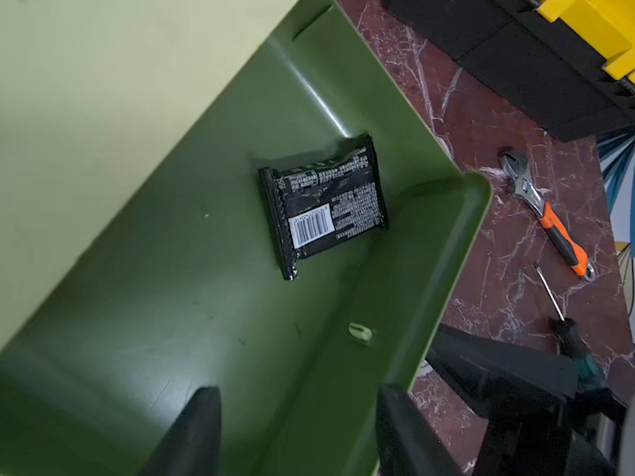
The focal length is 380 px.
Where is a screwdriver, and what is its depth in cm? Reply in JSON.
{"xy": [566, 330], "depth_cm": 45.0}
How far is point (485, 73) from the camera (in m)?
0.481
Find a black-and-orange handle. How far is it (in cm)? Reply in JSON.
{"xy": [551, 222], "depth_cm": 48.5}
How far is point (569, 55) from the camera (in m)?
0.398
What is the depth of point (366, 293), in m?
0.200
